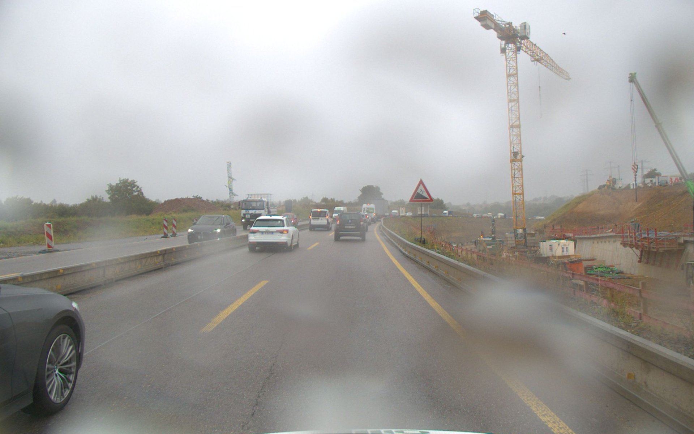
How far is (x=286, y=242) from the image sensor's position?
2242cm

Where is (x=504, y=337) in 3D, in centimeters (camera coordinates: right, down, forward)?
(194, 150, 743)

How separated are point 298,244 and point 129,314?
13953mm

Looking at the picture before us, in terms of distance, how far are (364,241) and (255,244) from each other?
20.4 feet

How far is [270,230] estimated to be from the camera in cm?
2262

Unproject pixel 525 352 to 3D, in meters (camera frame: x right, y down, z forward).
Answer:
(1.94, 1.49, 6.56)

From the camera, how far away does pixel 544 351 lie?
6641 millimetres

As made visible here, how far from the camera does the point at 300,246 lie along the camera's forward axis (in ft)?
74.7

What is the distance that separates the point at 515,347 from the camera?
6.80 metres

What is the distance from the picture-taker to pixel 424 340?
7177 millimetres

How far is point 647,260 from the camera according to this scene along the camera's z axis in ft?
215

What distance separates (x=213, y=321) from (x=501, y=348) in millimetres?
4025

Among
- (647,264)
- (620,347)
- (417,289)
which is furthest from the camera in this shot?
(647,264)

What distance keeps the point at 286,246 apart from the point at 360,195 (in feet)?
18.1

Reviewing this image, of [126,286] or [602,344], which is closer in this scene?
[602,344]

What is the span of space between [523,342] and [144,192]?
37509 millimetres

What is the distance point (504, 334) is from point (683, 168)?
1556 inches

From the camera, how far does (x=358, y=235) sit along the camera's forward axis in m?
33.6

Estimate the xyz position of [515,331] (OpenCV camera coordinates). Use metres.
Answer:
(2.16, 1.49, 7.75)

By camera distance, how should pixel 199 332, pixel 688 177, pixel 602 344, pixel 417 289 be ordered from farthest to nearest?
pixel 688 177, pixel 417 289, pixel 199 332, pixel 602 344

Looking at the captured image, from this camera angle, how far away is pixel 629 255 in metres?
72.6

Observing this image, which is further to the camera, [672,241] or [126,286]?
[672,241]

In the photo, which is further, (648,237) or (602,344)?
(648,237)
